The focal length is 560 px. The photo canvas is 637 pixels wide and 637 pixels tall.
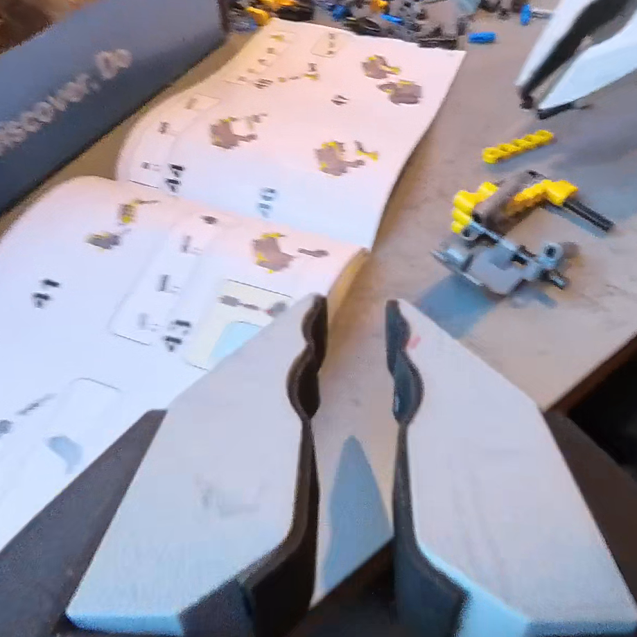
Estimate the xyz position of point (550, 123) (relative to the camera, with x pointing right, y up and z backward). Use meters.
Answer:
(0.125, 0.101, -0.296)

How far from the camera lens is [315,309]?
0.414 ft

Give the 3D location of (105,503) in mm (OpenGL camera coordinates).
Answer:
(-29, -26, -78)

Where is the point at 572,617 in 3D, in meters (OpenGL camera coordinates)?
(0.029, -0.035, -0.060)

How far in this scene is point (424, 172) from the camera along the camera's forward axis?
0.906ft

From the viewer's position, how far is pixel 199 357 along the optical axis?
19.2 centimetres

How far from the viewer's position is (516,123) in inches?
11.70

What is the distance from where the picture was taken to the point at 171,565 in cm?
6.9

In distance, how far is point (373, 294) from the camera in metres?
0.228

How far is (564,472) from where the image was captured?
0.258ft

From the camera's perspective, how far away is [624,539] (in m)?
0.068

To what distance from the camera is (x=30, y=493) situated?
174 mm
